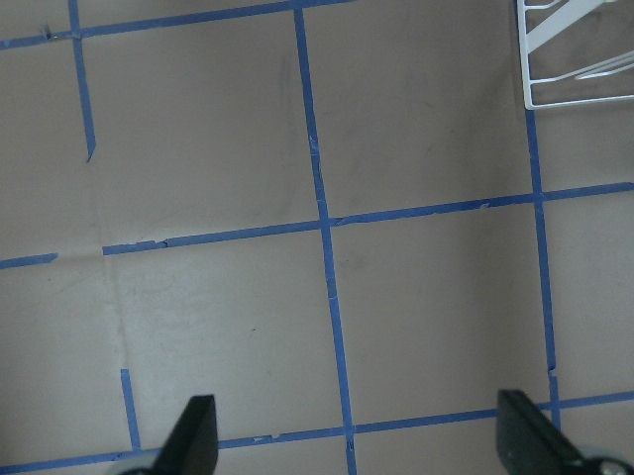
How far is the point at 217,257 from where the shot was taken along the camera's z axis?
1.706ft

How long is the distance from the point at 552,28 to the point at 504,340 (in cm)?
33.0

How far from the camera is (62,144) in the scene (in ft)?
1.677

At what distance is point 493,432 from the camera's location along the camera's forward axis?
0.534m

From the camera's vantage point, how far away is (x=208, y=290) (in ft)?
1.716

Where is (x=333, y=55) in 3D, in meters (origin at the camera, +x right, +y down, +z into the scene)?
(0.016, -0.199, 0.503)

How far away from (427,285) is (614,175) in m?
0.241

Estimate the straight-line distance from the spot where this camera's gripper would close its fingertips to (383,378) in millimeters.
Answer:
389

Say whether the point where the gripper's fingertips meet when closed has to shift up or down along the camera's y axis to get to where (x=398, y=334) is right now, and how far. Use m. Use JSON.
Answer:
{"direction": "down", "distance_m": 0.054}

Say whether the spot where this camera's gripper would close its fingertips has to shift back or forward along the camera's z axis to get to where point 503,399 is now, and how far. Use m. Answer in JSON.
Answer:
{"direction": "back", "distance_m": 0.021}

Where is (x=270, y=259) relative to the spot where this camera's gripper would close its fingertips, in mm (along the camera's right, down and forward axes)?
(-66, -33, 360)

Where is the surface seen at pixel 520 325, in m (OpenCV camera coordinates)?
(0.229, 0.100, 0.524)

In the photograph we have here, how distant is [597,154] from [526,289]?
168mm

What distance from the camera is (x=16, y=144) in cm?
51.1

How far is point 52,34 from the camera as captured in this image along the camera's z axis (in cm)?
50.2

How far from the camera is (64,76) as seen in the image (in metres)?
0.506

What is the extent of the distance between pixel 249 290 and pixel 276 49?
268 millimetres

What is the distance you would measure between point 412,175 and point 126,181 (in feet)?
1.046

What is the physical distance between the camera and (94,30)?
1.648ft

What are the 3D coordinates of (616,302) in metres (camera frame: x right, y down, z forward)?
(0.338, 0.074, 0.522)

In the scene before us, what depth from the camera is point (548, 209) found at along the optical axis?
514mm

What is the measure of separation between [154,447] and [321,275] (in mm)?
282
